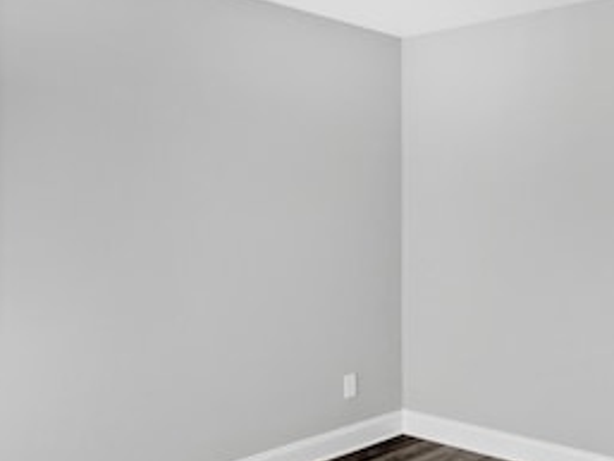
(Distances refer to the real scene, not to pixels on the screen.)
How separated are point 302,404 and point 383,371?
26.0 inches

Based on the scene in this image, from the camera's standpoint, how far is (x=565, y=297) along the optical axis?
12.5 ft

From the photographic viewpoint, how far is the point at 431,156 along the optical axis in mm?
4434

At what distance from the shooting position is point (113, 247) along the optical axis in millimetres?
3350

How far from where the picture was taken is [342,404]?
430 cm

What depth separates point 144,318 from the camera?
3.46 metres

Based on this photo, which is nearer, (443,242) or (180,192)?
(180,192)

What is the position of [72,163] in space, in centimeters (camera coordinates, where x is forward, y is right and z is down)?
(322, -94, -28)

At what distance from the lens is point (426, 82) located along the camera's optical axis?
4447 millimetres

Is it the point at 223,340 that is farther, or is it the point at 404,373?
the point at 404,373

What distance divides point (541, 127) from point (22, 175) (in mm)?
2509

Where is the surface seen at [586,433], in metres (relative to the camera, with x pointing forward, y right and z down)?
(3.72, 1.45, 1.05)

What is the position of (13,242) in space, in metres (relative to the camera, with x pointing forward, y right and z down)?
(3.07, -1.12, 0.04)

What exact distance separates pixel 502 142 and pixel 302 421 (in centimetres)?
189

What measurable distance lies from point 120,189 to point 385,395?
211 centimetres

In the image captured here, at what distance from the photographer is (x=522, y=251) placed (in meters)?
3.99

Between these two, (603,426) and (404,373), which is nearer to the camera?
(603,426)

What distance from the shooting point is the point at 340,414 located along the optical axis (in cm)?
429

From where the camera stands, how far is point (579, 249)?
374 centimetres

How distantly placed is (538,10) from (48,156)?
2523 millimetres

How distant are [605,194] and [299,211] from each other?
1.60 meters
